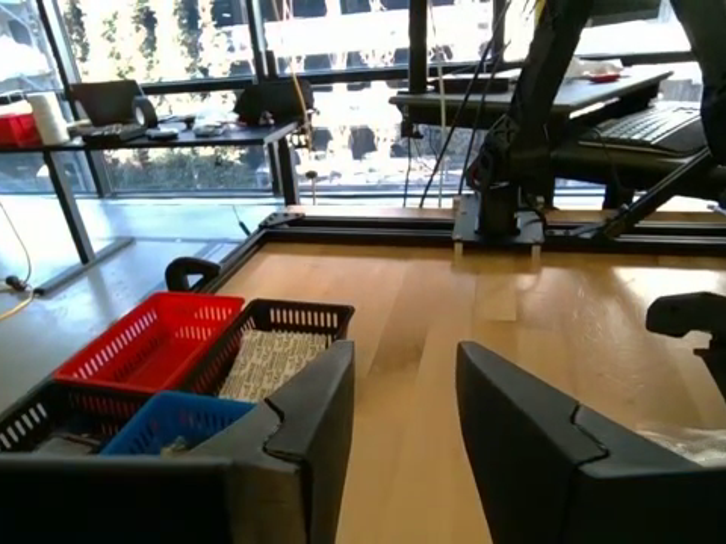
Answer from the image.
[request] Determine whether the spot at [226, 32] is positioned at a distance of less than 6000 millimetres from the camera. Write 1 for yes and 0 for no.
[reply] 1
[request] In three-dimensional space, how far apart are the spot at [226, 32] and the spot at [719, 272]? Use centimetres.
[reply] The distance is about 313.6 centimetres.
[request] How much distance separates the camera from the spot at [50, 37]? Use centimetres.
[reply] It's 321.3 centimetres away.
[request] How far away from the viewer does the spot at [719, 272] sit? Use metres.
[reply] About 0.603 metres from the camera.
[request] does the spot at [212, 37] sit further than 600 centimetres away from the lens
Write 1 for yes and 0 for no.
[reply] 0
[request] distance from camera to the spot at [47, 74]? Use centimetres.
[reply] Its depth is about 334.8 centimetres.
